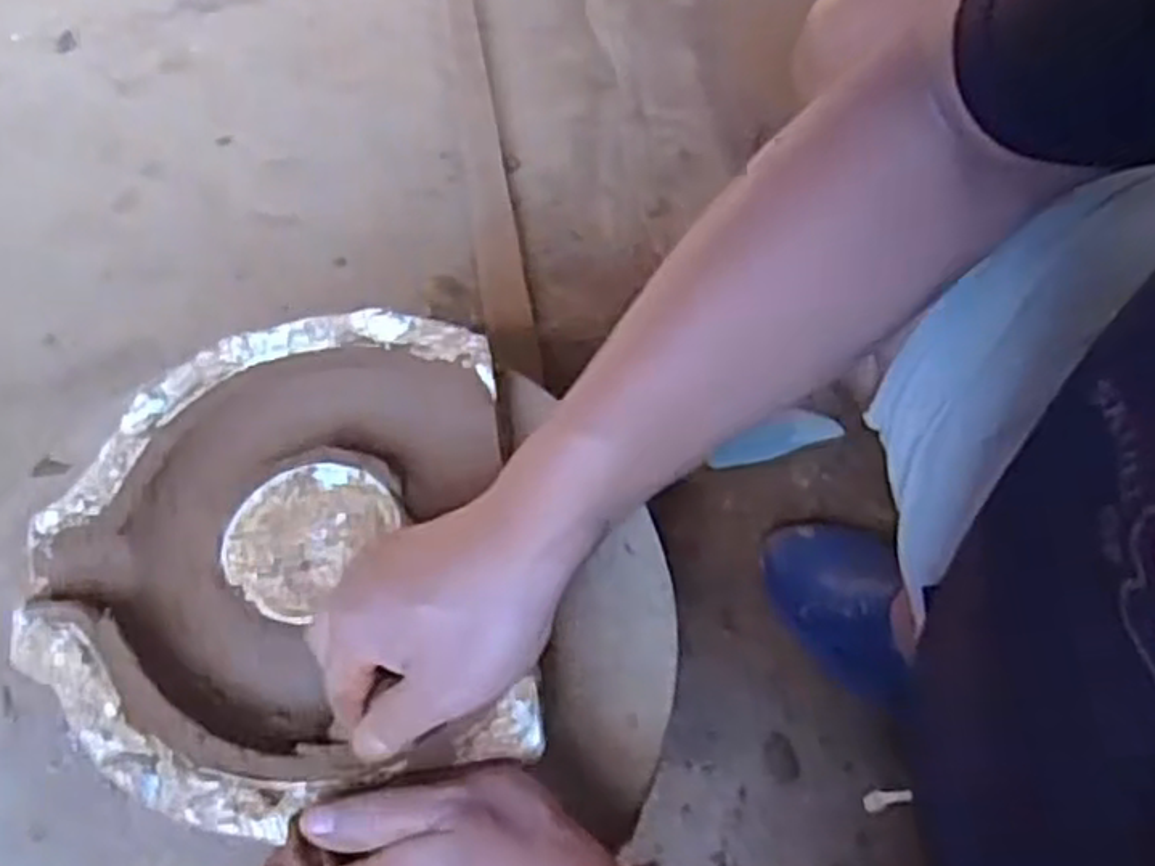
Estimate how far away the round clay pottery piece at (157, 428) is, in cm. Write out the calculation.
Edges: (23, 675), (537, 678)
Real size ≈ 27.6 cm
Apparent size = sqrt((537 - 23)^2 + (678 - 675)^2) = 514 px
Focal length ≈ 1040 px
Depth = focal length * real size / apparent size = 1040 * 27.6 / 514 = 55.8 cm
